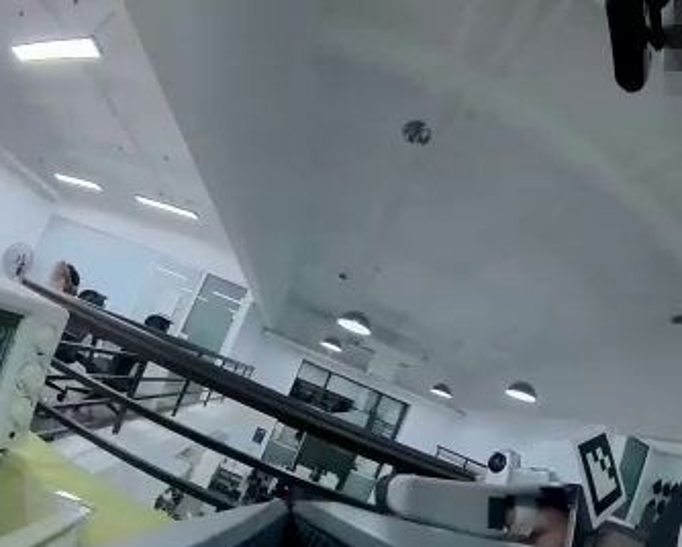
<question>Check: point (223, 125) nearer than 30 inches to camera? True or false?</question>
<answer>False.</answer>
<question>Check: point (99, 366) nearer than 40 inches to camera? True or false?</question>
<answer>False.</answer>
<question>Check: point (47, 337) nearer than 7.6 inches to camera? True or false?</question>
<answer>False.</answer>
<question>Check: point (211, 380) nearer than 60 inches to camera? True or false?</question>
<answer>True.</answer>
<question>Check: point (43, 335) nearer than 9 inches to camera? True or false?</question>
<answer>False.</answer>
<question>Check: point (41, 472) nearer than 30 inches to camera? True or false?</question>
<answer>True.</answer>
